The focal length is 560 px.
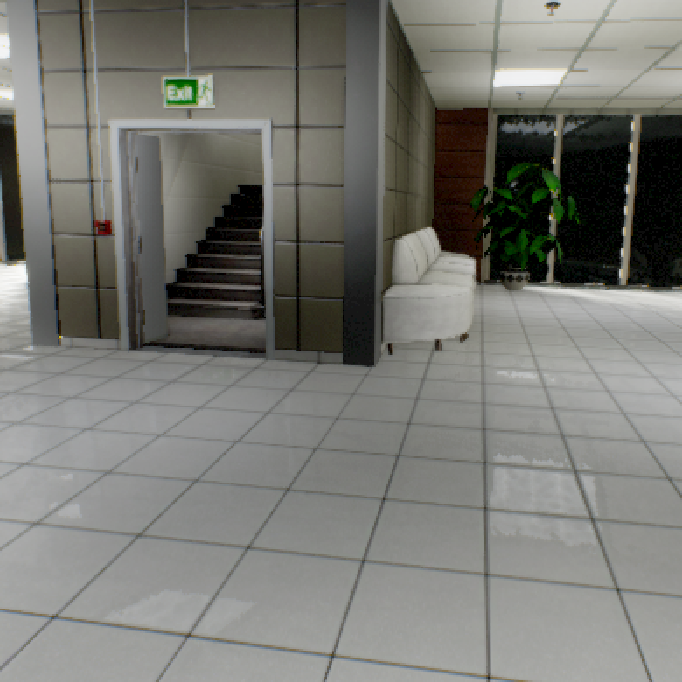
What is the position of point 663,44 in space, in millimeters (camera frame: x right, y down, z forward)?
(3584, -3291, 5604)

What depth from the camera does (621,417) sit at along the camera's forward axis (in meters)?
3.86

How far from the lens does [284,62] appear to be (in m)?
4.71

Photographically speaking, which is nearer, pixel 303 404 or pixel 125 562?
pixel 125 562

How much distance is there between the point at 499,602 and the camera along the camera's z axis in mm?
2125

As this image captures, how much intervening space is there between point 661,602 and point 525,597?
1.67 feet

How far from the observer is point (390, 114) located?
5.30m

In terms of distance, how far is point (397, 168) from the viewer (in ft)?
19.5

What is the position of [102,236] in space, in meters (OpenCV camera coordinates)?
(-2.23, -1.02, 5.51)

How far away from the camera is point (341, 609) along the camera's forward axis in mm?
2131

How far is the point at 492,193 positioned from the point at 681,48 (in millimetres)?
4946

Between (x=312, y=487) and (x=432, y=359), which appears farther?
(x=432, y=359)

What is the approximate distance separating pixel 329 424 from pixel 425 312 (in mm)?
1986

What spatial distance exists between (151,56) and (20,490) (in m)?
3.81

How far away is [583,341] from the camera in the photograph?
6016 mm

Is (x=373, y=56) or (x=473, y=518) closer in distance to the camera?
(x=473, y=518)

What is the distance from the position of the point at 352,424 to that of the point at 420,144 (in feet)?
18.0

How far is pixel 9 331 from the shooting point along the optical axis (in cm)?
655

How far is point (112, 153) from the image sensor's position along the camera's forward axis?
17.3ft

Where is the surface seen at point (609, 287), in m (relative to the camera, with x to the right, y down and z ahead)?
(5.16, -1.04, 10.17)

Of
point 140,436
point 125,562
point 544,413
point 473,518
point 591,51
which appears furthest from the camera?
point 591,51

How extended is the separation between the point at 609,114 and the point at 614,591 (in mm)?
9754

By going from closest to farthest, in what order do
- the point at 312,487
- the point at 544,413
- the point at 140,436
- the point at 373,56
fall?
the point at 312,487 < the point at 140,436 < the point at 544,413 < the point at 373,56
